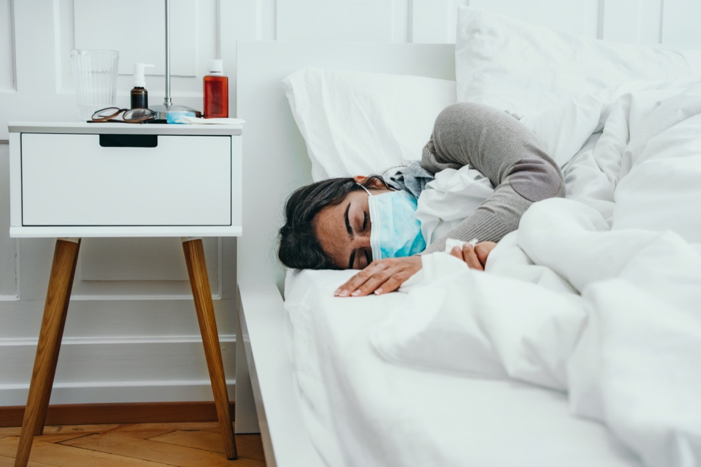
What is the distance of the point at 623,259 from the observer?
1.38 feet

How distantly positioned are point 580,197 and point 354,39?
2.74 feet

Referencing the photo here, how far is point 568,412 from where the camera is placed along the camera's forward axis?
0.33 meters

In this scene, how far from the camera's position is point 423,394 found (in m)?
0.36

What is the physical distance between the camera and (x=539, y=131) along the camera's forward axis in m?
1.08

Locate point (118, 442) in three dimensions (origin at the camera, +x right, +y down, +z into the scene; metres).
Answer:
(-0.50, 0.45, 1.29)

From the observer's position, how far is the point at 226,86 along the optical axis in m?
1.31

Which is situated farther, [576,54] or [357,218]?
[576,54]

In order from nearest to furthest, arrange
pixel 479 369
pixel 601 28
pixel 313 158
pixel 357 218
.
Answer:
pixel 479 369 → pixel 357 218 → pixel 313 158 → pixel 601 28

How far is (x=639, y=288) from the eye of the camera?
1.17 feet

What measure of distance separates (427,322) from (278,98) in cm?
105

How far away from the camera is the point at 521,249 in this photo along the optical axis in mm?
615

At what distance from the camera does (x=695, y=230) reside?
49 centimetres

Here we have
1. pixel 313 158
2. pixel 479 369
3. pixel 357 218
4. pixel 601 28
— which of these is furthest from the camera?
pixel 601 28

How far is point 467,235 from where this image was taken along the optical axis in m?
0.86

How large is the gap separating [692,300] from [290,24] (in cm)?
130

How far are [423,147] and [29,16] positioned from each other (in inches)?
36.8

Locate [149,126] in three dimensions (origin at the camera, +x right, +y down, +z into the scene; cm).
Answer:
(-34, -18, 103)

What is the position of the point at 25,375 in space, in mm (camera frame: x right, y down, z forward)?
(-754, 329, 1394)

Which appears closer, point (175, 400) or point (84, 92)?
point (84, 92)

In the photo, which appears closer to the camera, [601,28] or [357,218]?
[357,218]

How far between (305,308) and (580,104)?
643 mm

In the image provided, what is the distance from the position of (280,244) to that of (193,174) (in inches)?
7.7
